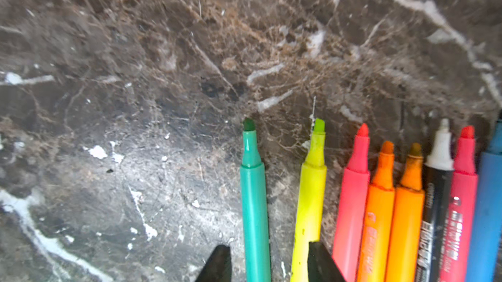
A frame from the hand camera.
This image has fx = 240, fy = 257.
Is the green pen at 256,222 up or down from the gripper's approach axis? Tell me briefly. You'd move down.
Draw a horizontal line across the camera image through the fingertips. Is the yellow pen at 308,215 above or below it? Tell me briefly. In the camera image, the yellow pen at 308,215 is above the fingertips.
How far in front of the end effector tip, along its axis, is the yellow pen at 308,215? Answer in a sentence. In the pointing direction, the distance still to close between the jaws and the yellow pen at 308,215 is 1.7 in.
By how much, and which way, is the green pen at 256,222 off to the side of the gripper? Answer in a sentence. The sideways correction needed to align the end effector with the green pen at 256,222 is 0.3 in left.
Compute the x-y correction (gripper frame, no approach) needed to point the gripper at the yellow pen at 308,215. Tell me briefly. Go 0.9 in right and 0.9 in down.
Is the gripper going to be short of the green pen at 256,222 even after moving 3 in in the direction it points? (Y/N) N
